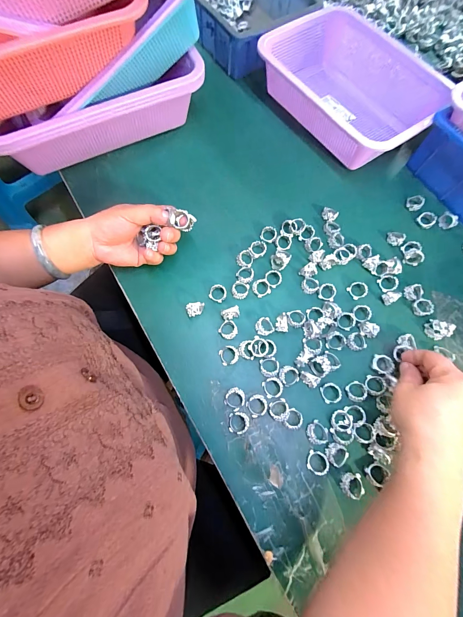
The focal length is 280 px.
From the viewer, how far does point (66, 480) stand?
0.508ft

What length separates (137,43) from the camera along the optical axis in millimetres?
291

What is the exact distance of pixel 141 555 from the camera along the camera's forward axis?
15.9cm

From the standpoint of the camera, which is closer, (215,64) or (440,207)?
(440,207)

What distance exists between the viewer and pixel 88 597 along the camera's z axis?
0.447 ft

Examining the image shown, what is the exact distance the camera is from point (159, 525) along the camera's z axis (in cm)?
17.2

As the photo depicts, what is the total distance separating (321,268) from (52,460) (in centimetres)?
34.1

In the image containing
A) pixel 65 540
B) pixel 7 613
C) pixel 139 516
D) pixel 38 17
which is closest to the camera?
pixel 7 613

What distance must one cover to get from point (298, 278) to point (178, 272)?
15.9 cm

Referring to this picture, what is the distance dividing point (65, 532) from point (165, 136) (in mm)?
478

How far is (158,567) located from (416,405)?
234mm

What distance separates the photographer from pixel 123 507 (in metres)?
0.163

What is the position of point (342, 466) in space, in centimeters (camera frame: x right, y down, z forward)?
(11.8, 16.8, 31.5)

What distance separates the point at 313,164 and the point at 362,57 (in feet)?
0.717

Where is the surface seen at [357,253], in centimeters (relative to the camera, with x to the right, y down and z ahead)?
(16.9, -7.6, 37.9)

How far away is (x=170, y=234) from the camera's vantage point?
0.317 meters

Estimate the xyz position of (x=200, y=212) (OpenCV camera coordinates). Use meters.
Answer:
(-0.046, -0.141, 0.394)

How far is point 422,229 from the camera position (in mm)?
407

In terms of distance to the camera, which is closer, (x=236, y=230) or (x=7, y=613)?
(x=7, y=613)

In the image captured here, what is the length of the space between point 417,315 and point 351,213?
0.167 metres

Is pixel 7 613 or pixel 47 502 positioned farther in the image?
pixel 47 502

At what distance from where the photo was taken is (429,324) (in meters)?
0.359

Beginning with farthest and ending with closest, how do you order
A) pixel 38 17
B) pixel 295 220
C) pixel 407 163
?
pixel 407 163
pixel 295 220
pixel 38 17
